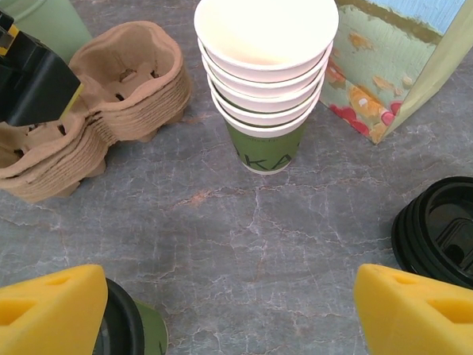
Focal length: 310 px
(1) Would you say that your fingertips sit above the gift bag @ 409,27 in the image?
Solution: no
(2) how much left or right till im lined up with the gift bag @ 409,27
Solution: right: 12.7 cm
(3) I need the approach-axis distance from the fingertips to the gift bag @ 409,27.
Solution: 16.7 cm
